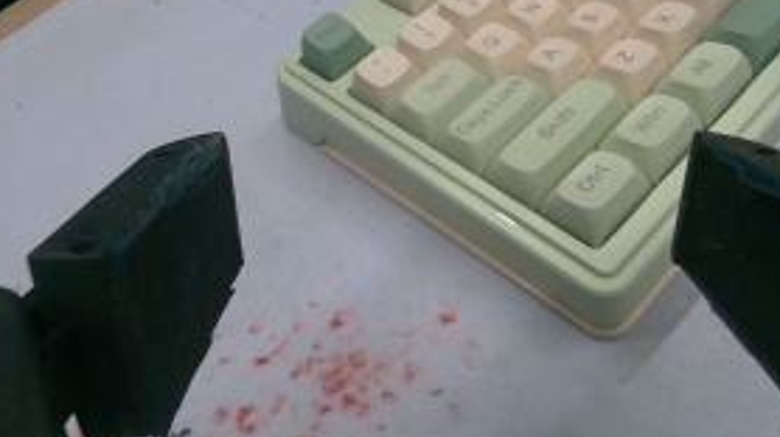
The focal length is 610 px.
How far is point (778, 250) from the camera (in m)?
0.082
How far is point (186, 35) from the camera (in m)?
0.299
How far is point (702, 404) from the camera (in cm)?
13.7
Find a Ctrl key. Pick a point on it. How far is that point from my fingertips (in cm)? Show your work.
Where the fingertips would meet: pixel (454, 184), depth ≈ 10.8 cm
Ctrl key: pixel (601, 189), depth ≈ 14.4 cm
Ahead = object depth - fingertip depth = 14.4 - 10.8 = 3.6 cm
Right of the fingertips ≈ 3.7 cm
Down from the fingertips ≈ -0.1 cm
Total distance = sqrt(ahead^2 + right^2 + down^2) = sqrt(3.6^2 + 3.7^2 + (-0.1)^2) = 5.2 cm
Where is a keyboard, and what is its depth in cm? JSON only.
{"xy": [627, 9], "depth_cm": 18.2}
